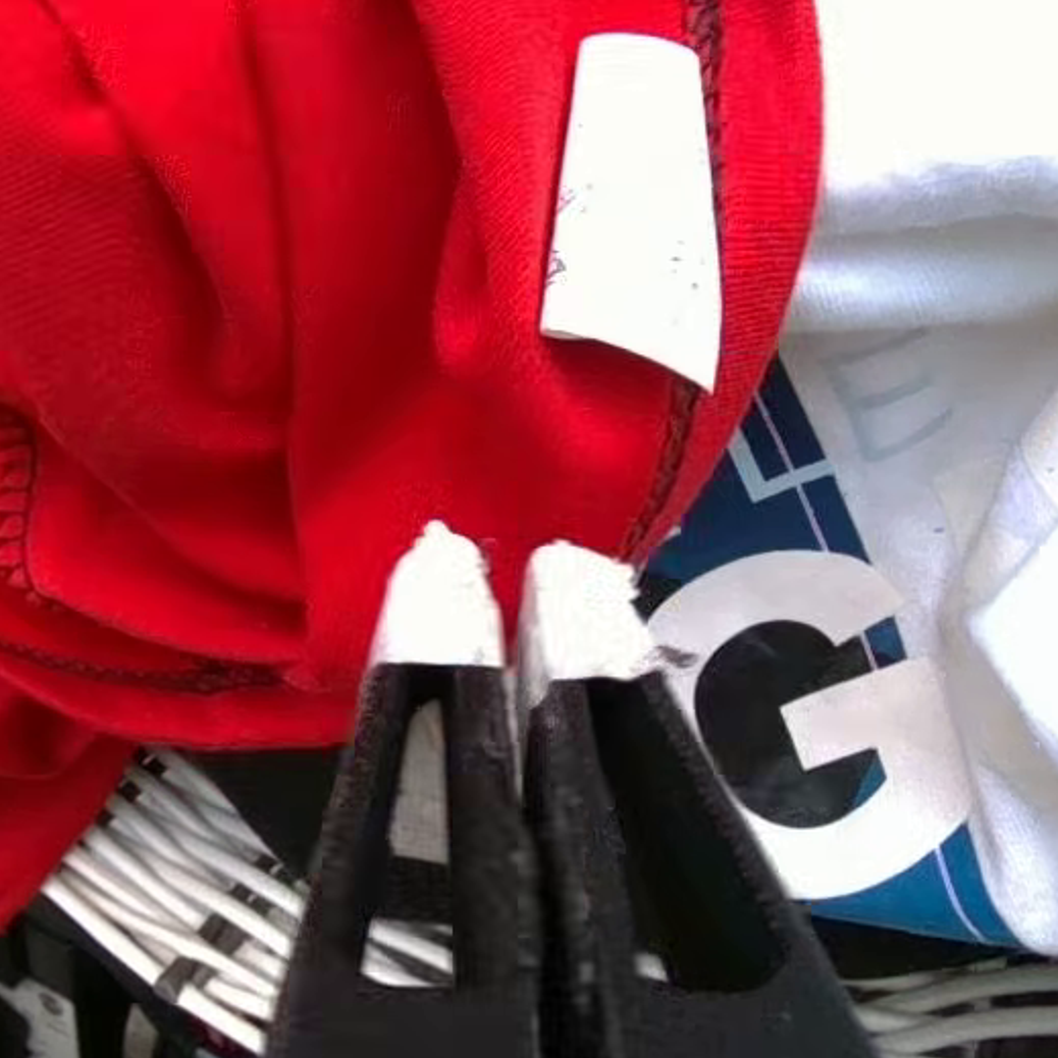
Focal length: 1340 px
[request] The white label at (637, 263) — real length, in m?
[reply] roughly 0.026 metres
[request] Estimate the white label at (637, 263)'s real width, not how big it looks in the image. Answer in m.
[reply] roughly 0.014 metres
